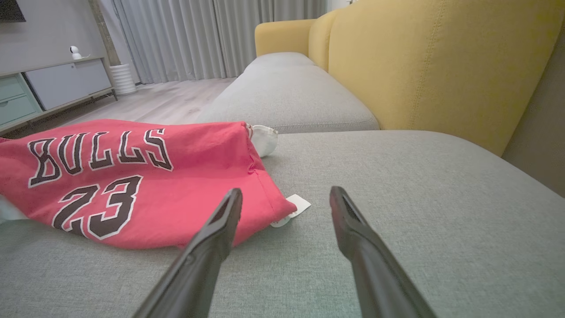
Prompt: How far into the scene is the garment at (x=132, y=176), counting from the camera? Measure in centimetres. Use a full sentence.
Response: In camera coordinates, the garment at (x=132, y=176) has a depth of 24.2 centimetres.

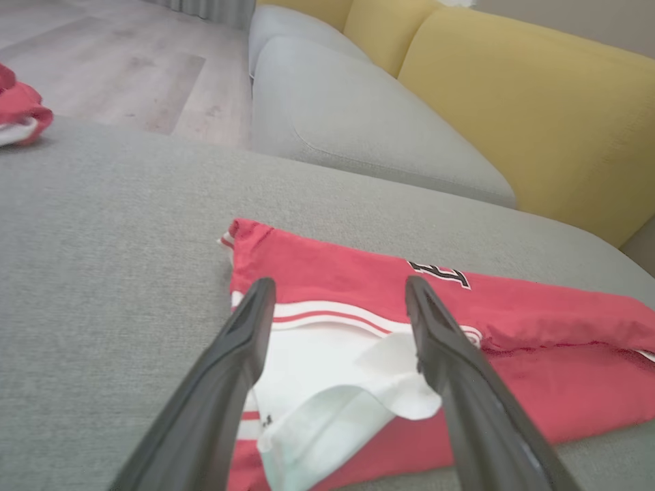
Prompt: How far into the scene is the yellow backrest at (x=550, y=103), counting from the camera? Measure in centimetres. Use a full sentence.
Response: In camera coordinates, the yellow backrest at (x=550, y=103) has a depth of 76.5 centimetres.

